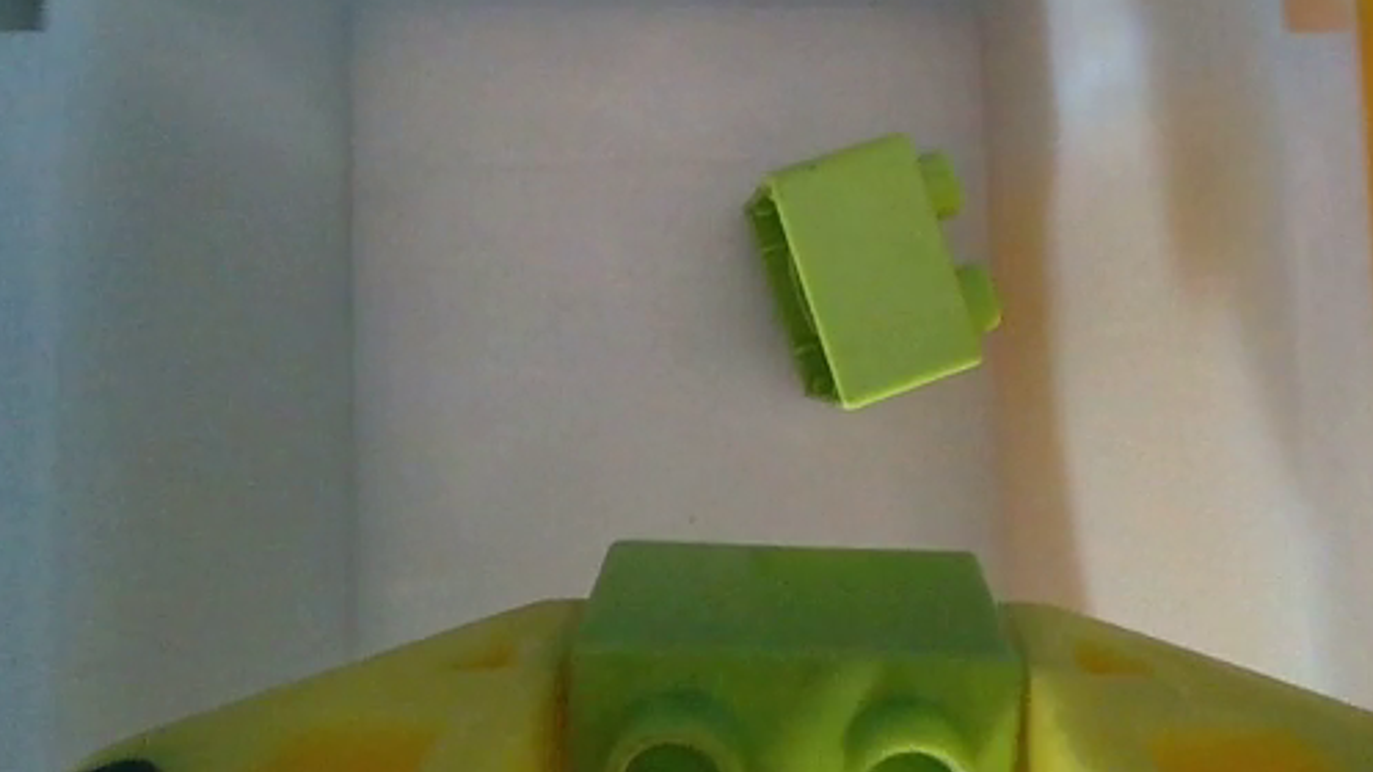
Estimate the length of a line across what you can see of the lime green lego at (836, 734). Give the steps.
Physical size ≈ 3.2 cm
Edges: (569, 734), (1018, 734)
Size in pixels = 1018 − 569 = 449 px
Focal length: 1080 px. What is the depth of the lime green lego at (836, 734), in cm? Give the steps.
Depth = focal length × physical size / size in pixels = 1080 × 3.2 / 449 = 7.7 cm
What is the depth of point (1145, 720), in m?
0.07
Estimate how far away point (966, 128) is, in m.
0.17
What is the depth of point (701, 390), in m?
0.16
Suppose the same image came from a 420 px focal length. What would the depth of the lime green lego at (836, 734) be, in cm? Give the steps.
Depth = focal length × physical size / size in pixels = 420 × 3.2 / 449 = 3.0 cm
